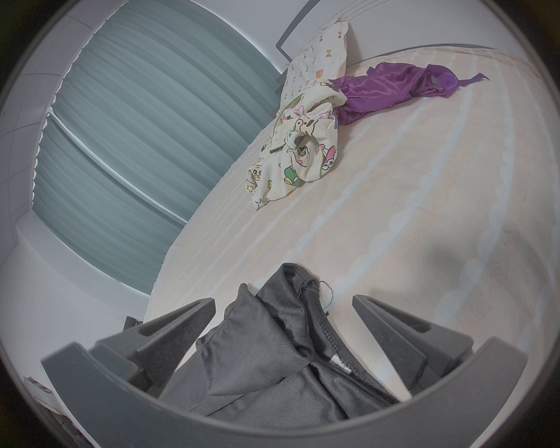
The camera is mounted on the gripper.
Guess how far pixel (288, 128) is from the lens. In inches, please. roughly 8.9 inches
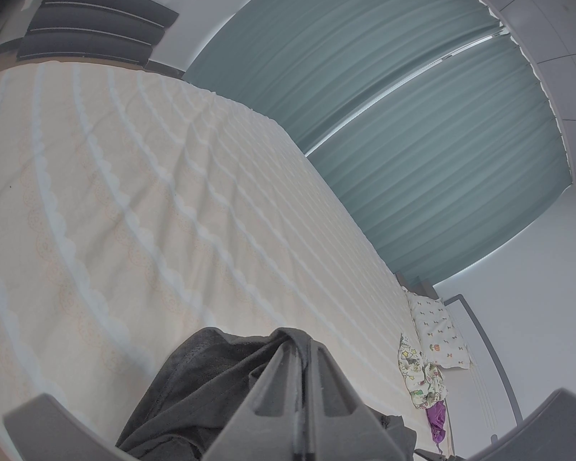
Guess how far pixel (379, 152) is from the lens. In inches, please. roughly 52.9 inches
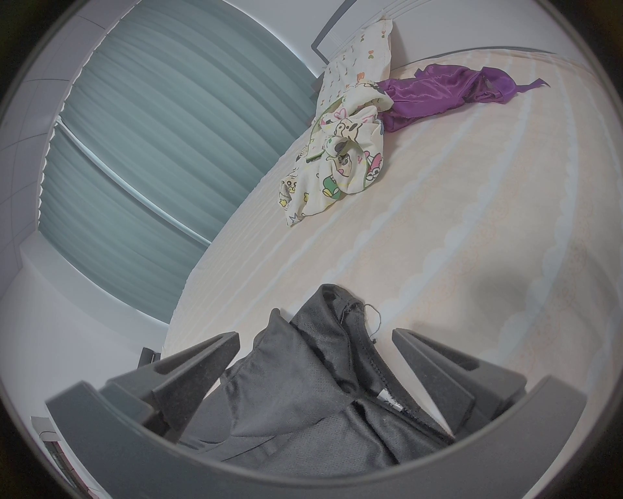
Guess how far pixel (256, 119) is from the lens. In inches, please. roughly 44.7 inches
